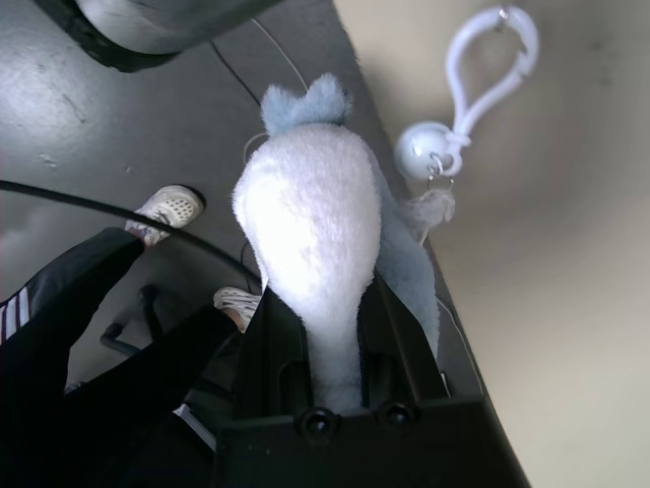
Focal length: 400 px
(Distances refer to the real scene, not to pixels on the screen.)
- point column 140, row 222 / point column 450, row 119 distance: 943 millimetres
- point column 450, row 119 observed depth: 187 millimetres
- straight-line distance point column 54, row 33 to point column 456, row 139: 975 millimetres
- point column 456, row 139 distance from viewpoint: 188 millimetres
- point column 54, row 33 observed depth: 830 millimetres
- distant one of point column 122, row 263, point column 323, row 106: point column 122, row 263
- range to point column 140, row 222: 985 millimetres
